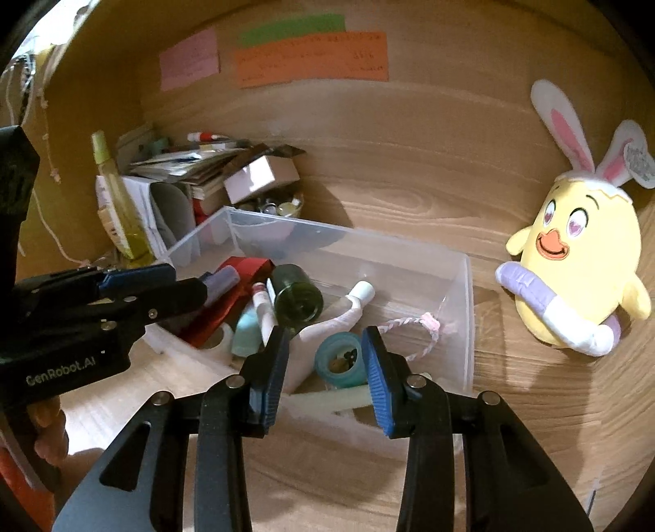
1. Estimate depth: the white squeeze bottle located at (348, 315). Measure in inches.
about 8.6 inches
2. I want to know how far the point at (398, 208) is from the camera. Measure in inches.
about 12.4 inches
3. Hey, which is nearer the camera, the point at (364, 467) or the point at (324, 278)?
the point at (364, 467)
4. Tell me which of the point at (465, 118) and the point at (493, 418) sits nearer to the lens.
the point at (493, 418)
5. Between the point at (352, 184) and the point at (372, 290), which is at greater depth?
the point at (352, 184)
